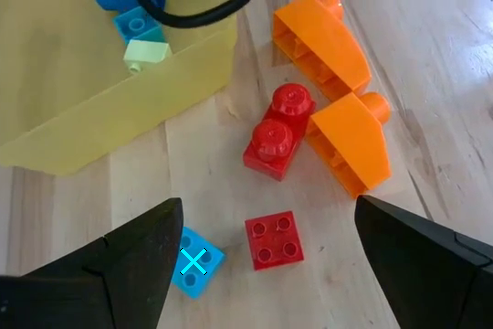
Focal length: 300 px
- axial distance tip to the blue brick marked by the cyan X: 2.1in
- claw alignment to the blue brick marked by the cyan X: left: 1.7in and down: 2.5in
